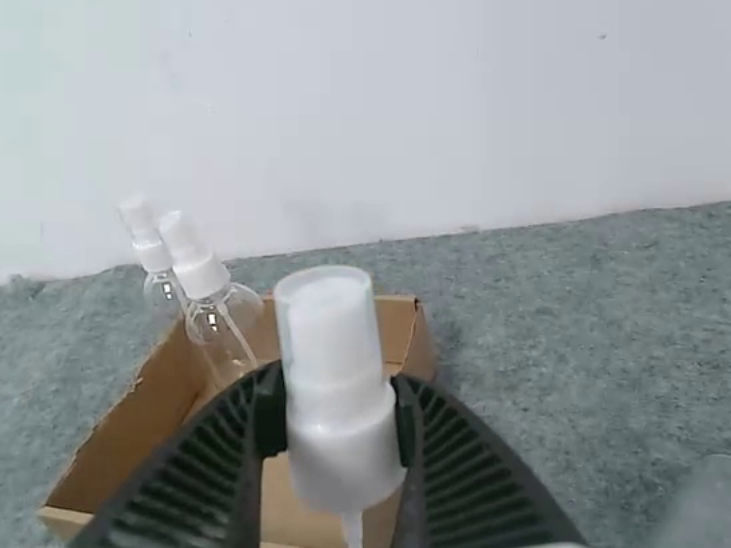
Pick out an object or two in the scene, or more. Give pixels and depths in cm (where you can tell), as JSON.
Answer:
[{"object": "white wall", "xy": [468, 79], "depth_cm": 51.2}, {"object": "box", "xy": [136, 451]}]

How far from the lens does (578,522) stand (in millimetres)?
327

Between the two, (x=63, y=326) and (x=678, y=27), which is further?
(x=63, y=326)

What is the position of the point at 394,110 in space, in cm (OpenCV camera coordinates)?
(2.6, -14.8, 53.9)

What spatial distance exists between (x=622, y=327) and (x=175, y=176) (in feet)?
1.440

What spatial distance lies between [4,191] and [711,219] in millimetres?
694

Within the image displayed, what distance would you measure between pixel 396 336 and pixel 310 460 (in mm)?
316

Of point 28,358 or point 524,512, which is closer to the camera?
point 524,512

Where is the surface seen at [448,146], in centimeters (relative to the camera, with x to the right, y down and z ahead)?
(7.8, -11.9, 55.6)

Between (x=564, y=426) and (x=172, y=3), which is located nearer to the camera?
(x=564, y=426)

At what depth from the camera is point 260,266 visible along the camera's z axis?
2.112 ft

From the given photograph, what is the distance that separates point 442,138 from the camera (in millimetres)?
551

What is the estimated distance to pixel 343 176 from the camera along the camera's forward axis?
0.590 metres

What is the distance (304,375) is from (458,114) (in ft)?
1.500

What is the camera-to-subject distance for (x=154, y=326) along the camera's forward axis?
59.8 centimetres

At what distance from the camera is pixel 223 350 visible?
1.292 ft

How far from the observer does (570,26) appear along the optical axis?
0.474 m

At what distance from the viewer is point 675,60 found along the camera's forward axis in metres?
0.482
